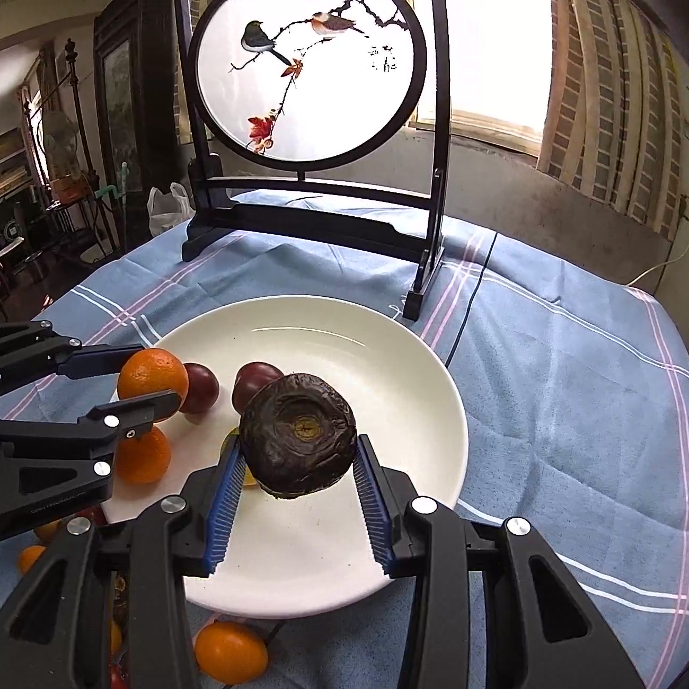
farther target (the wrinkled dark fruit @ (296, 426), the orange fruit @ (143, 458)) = orange fruit
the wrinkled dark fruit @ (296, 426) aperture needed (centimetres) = 4.1
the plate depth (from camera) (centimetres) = 16.2
